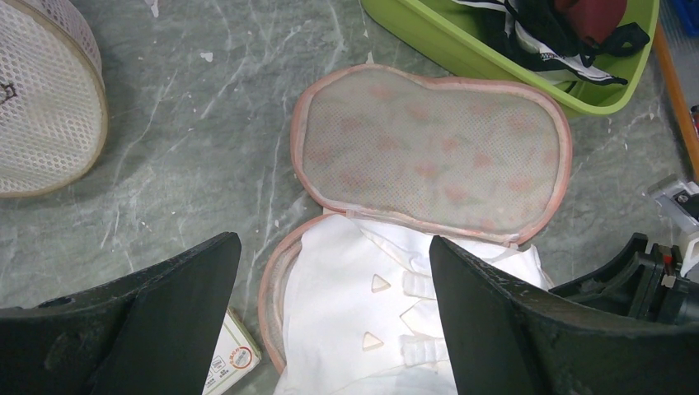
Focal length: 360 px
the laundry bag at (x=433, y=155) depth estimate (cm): 40.5
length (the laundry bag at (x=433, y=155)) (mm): 314
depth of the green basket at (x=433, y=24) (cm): 35.7
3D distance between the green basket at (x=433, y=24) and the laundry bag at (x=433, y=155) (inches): 5.4
